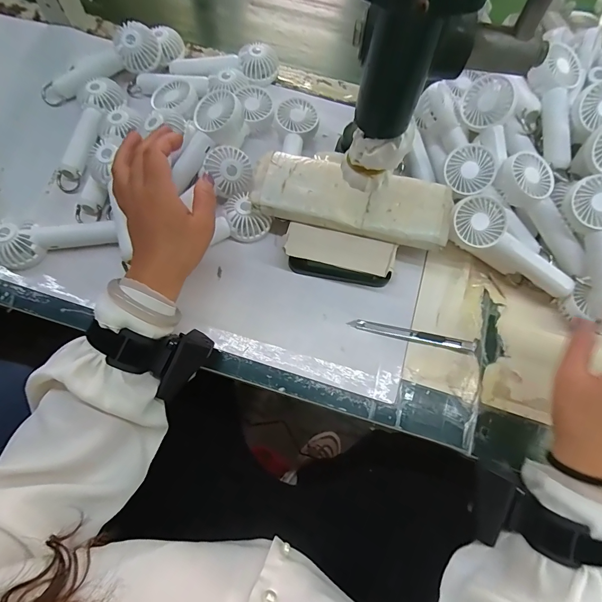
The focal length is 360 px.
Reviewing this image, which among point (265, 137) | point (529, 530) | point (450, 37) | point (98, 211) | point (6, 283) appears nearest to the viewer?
point (450, 37)

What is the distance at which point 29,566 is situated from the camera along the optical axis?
7.99 inches

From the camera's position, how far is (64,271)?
1.362 feet

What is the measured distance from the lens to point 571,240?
0.383 meters

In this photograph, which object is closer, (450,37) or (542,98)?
(450,37)

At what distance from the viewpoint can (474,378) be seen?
38.0 cm

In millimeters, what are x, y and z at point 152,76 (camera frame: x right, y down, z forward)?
(-202, -305, 489)

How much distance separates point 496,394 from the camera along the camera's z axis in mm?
376

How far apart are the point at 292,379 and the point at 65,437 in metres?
0.203

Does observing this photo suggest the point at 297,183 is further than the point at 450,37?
Yes

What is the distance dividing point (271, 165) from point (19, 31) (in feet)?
1.603

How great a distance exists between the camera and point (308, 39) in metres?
0.569

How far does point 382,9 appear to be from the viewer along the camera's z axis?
8.37 inches

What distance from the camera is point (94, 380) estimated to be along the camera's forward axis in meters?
0.302

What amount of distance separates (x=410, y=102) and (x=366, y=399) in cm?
27.0

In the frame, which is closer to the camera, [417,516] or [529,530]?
[529,530]

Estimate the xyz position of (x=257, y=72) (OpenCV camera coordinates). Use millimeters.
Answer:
(-60, -320, 504)

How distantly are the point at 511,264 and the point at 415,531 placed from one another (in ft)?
1.167

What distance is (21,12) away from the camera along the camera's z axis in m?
0.556

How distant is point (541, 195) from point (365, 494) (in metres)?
0.424

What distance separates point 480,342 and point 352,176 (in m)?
0.229

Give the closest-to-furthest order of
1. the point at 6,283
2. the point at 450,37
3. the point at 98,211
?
the point at 450,37
the point at 6,283
the point at 98,211

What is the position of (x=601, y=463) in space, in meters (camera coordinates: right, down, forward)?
(0.232, 0.126, 0.277)
